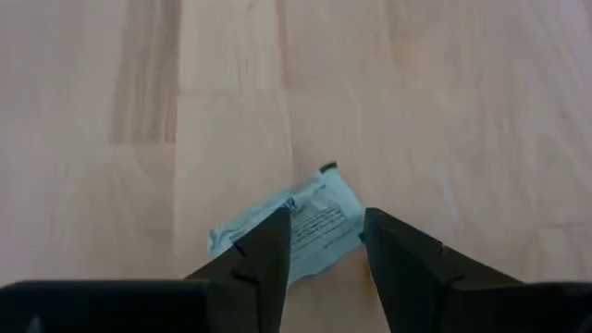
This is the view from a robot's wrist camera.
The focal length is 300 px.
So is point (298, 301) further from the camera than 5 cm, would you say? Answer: yep
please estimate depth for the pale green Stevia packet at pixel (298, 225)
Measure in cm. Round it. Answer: 11 cm
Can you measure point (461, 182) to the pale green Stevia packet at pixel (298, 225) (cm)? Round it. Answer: 7 cm
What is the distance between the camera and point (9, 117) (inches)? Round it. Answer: 5 in
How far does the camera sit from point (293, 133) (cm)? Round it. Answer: 13 cm
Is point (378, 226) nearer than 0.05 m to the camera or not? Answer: nope
